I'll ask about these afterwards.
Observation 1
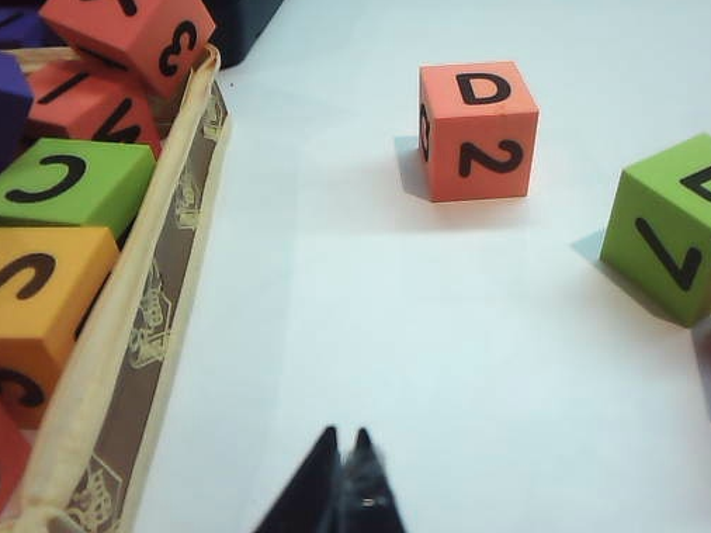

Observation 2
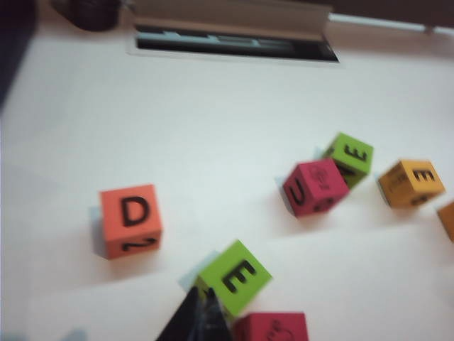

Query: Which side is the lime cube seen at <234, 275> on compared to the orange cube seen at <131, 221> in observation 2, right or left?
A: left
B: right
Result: B
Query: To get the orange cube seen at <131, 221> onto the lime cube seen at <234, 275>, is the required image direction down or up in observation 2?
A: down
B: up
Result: A
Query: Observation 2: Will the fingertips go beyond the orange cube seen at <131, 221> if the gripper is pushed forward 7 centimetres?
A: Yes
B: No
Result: B
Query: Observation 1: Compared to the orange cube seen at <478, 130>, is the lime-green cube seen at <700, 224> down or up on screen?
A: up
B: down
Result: B
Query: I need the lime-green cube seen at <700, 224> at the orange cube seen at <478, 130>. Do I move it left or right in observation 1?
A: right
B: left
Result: B
